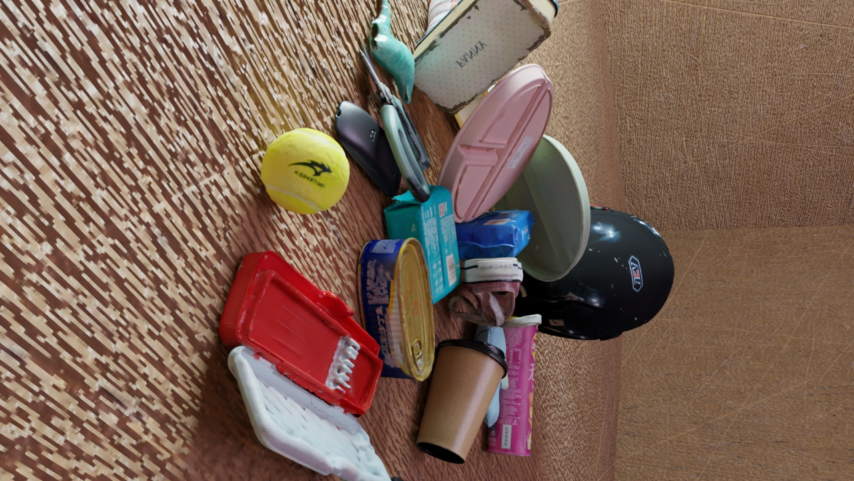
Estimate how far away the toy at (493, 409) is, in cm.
89.1
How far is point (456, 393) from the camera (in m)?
0.693
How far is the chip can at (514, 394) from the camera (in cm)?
97.5
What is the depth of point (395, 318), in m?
0.599
